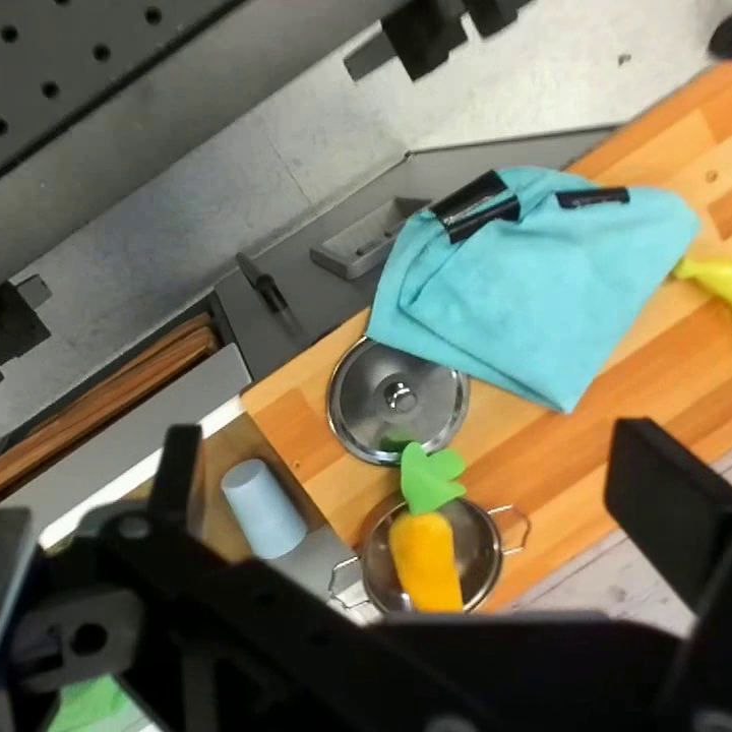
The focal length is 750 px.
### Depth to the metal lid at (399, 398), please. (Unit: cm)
approx. 49.9 centimeters

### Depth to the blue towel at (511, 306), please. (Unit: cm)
approx. 47.5 centimeters

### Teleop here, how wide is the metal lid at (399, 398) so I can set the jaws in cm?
approx. 9.4 centimeters

